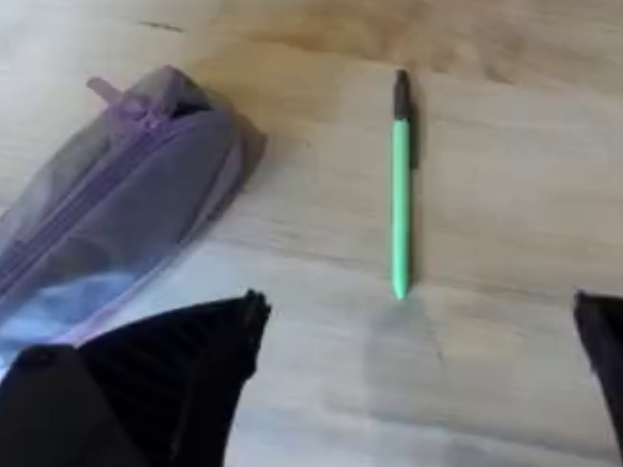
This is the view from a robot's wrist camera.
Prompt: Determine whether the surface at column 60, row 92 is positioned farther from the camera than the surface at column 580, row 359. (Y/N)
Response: Y

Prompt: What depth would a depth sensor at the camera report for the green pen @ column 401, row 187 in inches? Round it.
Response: 17

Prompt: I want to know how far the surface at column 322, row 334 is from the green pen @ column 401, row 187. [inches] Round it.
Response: 4

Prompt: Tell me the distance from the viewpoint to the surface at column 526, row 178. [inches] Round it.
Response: 17

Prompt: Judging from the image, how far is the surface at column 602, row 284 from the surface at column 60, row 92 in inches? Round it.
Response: 15

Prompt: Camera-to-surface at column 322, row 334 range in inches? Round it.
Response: 18

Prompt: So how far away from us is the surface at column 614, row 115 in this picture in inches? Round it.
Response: 17

